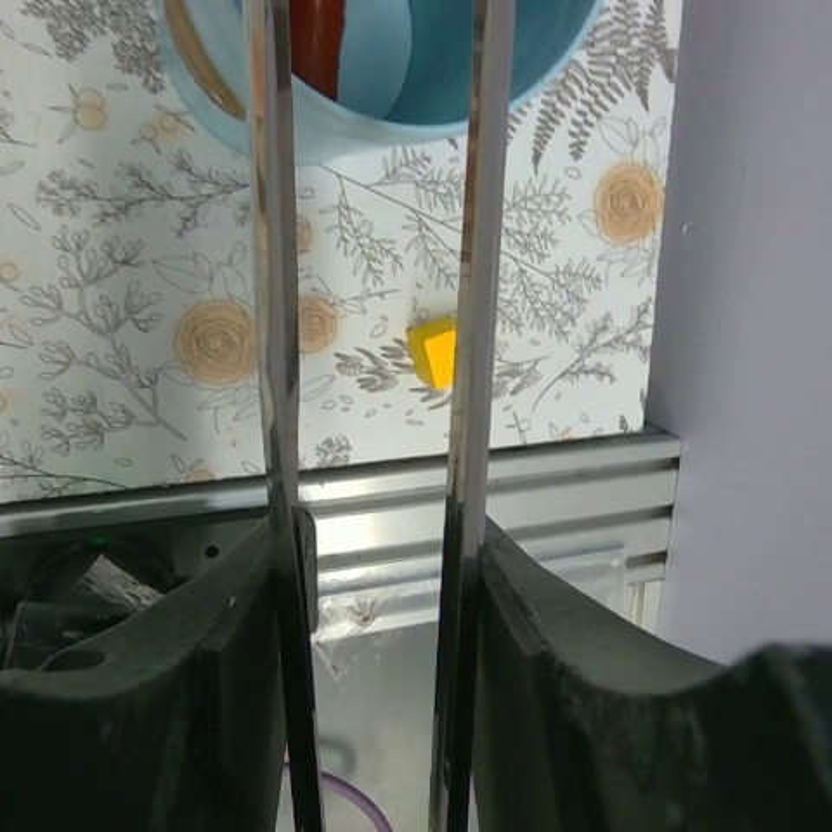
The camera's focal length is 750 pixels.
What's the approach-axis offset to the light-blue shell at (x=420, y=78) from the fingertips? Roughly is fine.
0.23 meters ahead.

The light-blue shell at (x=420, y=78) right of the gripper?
Yes.

